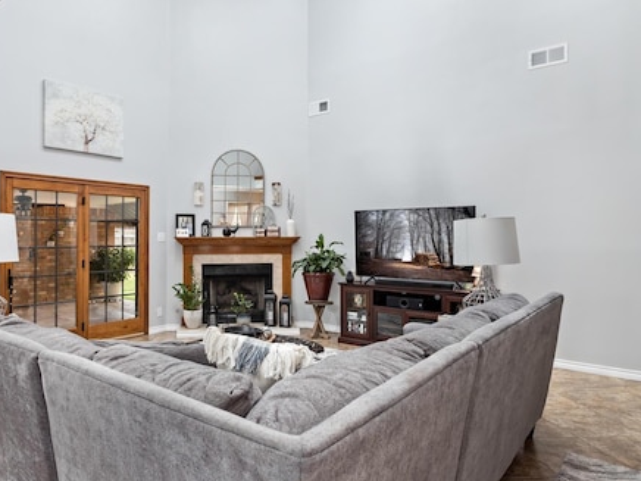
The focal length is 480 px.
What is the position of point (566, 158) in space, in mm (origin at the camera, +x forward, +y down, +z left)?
(4734, -737, -2209)

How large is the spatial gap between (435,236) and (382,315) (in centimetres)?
102

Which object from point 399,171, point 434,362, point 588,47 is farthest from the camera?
point 399,171

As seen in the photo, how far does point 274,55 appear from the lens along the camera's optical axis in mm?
6454

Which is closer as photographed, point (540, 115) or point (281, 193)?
point (540, 115)

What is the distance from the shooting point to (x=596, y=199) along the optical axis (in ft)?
15.1

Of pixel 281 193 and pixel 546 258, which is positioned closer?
pixel 546 258

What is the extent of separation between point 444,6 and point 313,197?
2554 millimetres

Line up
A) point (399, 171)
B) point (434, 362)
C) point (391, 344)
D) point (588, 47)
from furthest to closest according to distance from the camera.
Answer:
point (399, 171), point (588, 47), point (391, 344), point (434, 362)

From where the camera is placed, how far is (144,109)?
5833 mm

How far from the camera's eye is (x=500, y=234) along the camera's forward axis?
3167mm

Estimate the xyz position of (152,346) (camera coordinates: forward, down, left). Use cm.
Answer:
(177, 41, 65)

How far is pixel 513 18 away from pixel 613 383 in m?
3.48

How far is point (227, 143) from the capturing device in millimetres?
6312

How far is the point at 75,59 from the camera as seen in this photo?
5088 mm

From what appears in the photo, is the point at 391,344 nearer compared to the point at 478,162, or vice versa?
the point at 391,344

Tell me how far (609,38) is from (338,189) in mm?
2958

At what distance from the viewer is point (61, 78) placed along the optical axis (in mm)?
4945

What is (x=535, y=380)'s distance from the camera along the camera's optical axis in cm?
257

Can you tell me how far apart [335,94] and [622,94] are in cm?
299

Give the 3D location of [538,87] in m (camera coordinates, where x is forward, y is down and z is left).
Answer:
(4.89, -1.42, -2.02)

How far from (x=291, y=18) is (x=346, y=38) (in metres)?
0.87

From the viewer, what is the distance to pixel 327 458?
82cm
